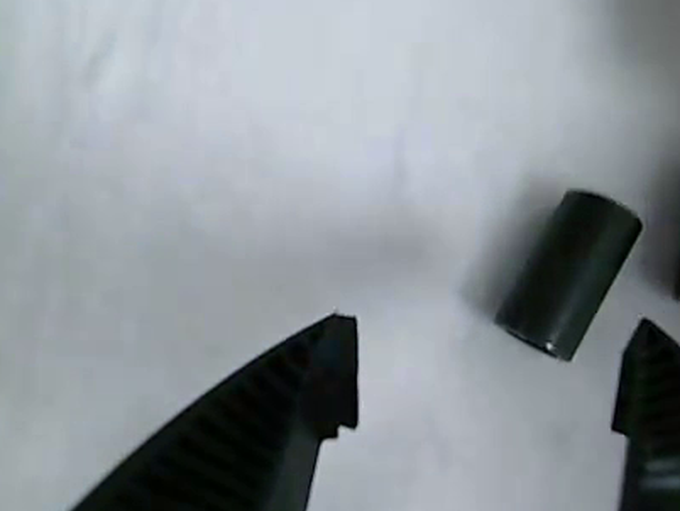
**Question:** How far into the scene is the small black hollow cylinder at column 553, row 300, counting from the camera?
**Answer:** roughly 15.0 cm

**Question:** how wide would u say the small black hollow cylinder at column 553, row 300 is
**Answer:** roughly 1.6 cm

**Question:** Okay, and how long is the small black hollow cylinder at column 553, row 300?
**Answer:** roughly 3.3 cm

